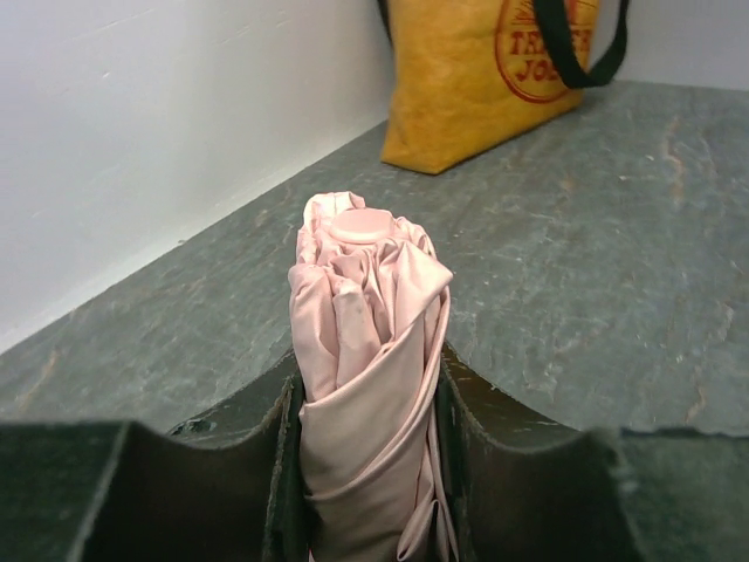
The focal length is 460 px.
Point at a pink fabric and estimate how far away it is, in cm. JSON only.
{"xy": [370, 303], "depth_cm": 9.3}
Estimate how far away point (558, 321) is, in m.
0.35
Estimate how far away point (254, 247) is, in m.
0.53
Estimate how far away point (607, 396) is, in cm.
29.9
